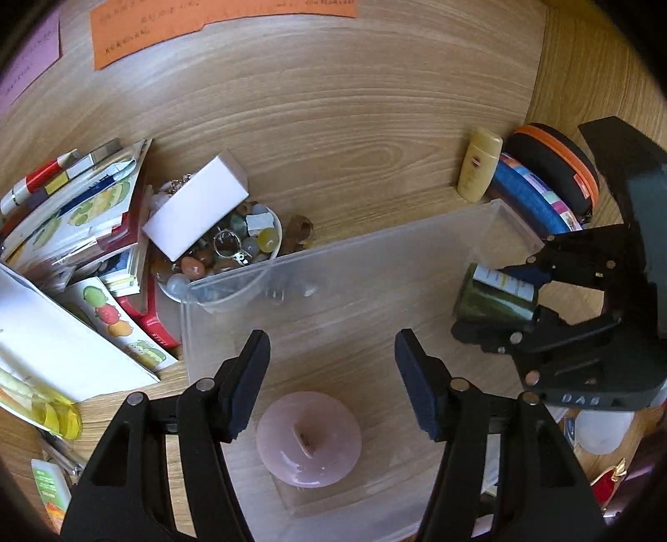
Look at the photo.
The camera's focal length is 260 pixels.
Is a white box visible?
Yes.
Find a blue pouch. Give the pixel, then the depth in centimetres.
(x=530, y=198), 23.5 cm
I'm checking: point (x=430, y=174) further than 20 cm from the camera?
Yes.
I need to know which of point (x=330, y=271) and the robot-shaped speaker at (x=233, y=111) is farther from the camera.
Not in view.
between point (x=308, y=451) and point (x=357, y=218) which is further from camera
point (x=357, y=218)
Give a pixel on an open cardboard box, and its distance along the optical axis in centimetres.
No open cardboard box in this image.
